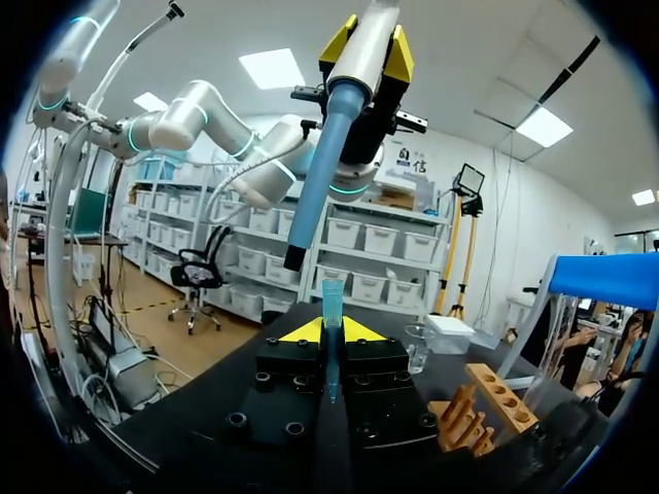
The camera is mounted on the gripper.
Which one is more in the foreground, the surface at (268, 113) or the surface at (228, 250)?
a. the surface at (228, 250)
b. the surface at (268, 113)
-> a
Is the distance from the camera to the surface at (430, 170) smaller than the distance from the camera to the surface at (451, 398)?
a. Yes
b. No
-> b
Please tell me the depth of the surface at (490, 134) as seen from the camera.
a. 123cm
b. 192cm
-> b
